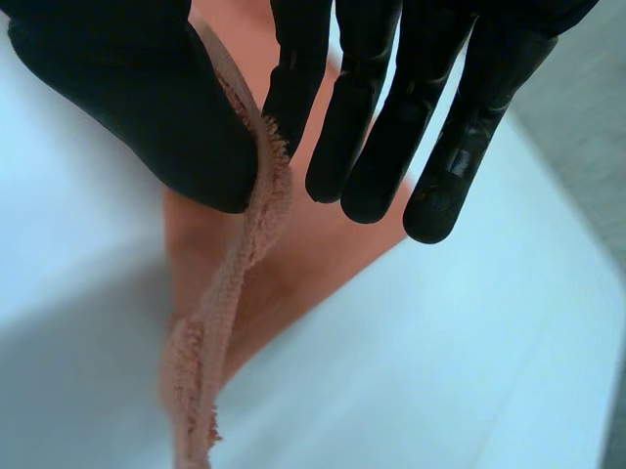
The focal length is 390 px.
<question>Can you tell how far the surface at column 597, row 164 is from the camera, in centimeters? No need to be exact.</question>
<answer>60 centimeters.</answer>
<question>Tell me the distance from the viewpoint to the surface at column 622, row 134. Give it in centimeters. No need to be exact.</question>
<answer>57 centimeters.</answer>
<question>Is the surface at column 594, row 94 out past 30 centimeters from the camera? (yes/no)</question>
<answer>Yes.</answer>
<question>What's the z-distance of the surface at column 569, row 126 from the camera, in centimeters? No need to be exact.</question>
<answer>61 centimeters.</answer>
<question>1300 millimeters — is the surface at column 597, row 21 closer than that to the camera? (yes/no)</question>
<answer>Yes.</answer>
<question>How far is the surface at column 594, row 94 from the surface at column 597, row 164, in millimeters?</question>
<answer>108 millimeters.</answer>
